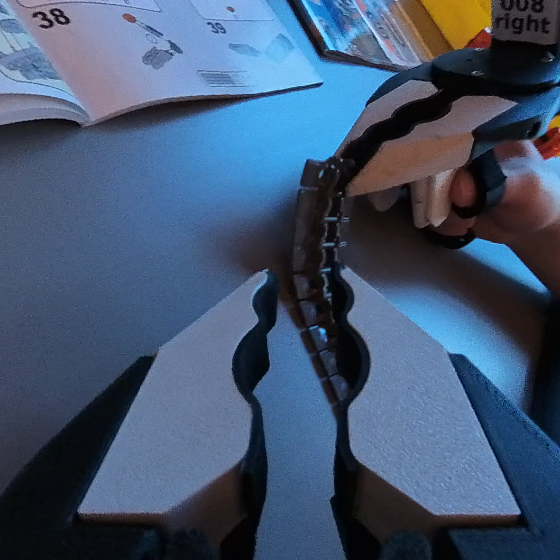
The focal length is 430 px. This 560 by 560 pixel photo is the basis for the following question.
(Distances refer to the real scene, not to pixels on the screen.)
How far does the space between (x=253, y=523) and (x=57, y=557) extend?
3.71 inches

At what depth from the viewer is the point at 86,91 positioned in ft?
0.59

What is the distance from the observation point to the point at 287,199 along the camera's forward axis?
0.23 m

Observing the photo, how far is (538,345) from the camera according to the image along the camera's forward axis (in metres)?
0.33

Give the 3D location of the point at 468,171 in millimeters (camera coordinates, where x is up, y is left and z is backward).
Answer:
(56, -102, -224)

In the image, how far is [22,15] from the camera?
0.588ft

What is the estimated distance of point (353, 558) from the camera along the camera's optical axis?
0.501 ft

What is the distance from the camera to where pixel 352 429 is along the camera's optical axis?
7.4cm

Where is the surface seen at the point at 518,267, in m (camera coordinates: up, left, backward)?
(0.010, -0.221, -0.375)

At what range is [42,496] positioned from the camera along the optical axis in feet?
0.22

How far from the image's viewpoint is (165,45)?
0.21 meters

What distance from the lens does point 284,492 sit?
151mm

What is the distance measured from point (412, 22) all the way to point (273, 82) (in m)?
0.33

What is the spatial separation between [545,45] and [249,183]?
189 mm

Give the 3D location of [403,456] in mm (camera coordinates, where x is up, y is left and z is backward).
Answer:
(-30, -22, -69)
